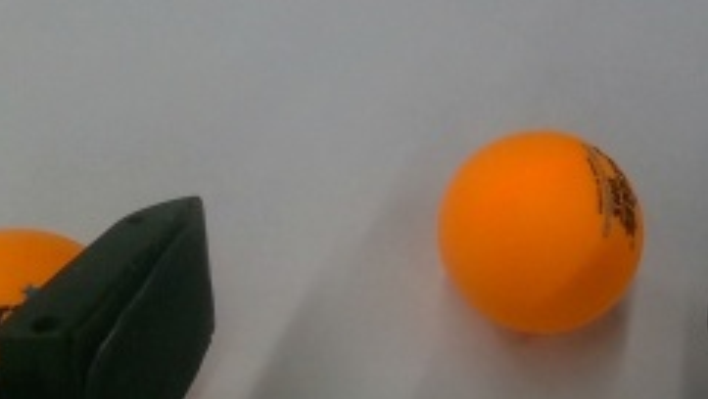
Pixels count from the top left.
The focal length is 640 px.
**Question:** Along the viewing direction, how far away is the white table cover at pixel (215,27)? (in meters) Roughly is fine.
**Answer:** The depth is 0.20 m.

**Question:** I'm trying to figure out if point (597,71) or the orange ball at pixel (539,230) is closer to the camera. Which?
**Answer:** the orange ball at pixel (539,230)

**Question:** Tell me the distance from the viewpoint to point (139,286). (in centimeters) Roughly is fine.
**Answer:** Looks like 8 cm.

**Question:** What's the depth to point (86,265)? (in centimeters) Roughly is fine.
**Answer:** The camera is 8 cm from point (86,265).

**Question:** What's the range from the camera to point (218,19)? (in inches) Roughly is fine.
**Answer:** 8 in, roughly.

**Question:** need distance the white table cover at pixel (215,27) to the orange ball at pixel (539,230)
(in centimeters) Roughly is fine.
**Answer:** They're about 13 cm apart.

